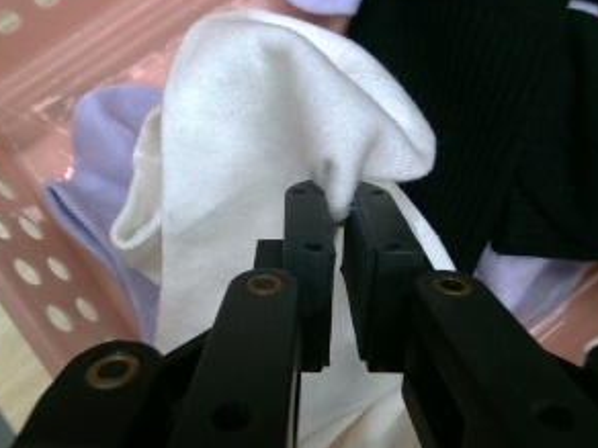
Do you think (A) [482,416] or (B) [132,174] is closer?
(A) [482,416]

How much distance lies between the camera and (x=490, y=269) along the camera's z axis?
14.7 cm

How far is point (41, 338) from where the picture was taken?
0.109 m

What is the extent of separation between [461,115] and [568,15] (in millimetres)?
52

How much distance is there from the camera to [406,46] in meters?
0.151

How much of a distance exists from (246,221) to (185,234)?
0.016 metres

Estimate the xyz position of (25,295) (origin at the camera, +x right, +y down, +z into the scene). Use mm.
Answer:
(-68, 18, 112)

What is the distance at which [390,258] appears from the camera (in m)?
0.081

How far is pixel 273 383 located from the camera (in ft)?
0.181

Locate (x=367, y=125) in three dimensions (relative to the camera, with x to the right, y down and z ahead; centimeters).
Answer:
(1.7, -2.5, 11.0)

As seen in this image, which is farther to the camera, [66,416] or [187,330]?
[187,330]

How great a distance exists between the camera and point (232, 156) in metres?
0.118

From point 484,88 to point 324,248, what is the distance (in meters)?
0.089

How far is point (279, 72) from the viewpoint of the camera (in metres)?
0.116

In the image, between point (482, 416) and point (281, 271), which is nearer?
point (482, 416)

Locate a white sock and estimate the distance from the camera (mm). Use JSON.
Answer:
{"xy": [263, 127], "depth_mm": 119}

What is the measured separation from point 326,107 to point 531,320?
0.108m

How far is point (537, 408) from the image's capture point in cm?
5.1
